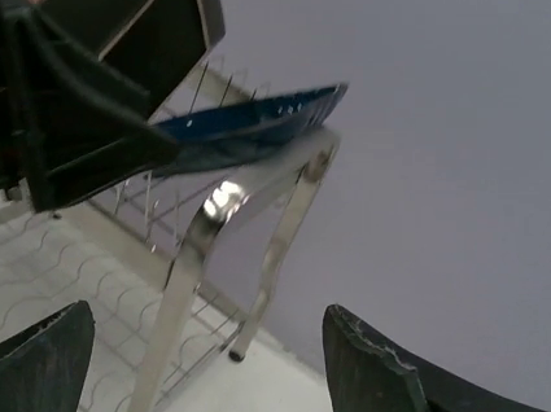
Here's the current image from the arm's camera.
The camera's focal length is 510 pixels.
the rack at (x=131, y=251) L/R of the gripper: Left.
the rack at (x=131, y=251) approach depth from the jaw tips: 13.4 cm.
